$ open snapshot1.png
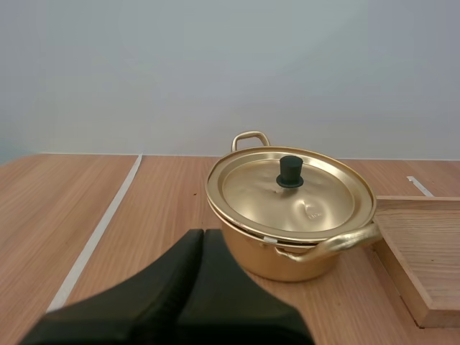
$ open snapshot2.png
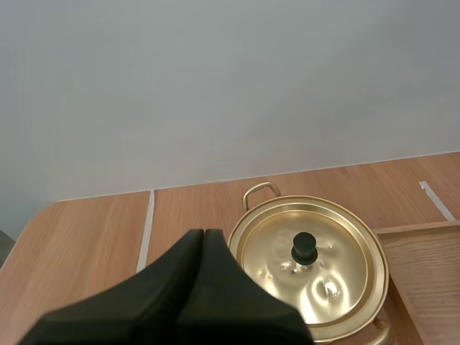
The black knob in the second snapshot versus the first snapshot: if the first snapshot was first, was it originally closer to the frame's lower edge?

No.

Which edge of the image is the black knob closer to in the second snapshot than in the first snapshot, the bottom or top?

Bottom.

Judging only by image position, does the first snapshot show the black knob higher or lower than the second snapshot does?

Higher.

